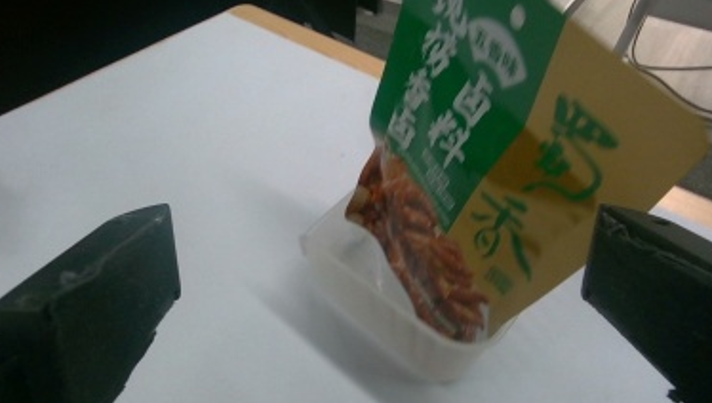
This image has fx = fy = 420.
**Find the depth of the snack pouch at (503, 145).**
0.187 meters

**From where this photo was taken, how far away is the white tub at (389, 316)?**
0.261 meters

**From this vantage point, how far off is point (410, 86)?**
0.236 meters

